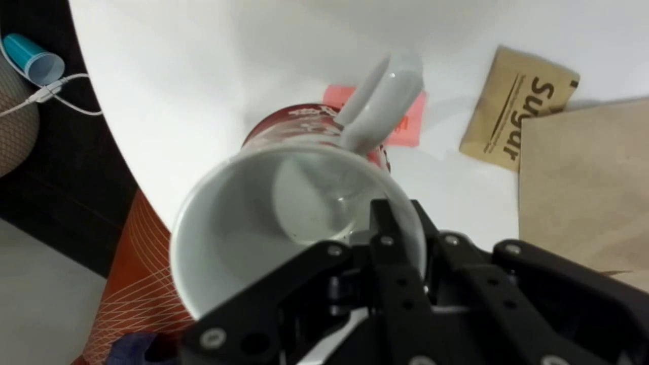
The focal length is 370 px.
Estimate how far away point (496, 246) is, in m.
0.123
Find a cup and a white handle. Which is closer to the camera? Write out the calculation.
Cup: pixel (41, 65), depth ≈ 102.5 cm
White handle: pixel (388, 90), depth ≈ 12.4 cm
Comparison: 12.4 < 102.5
Answer: white handle
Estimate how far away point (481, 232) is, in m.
0.251
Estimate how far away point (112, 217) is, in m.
1.214
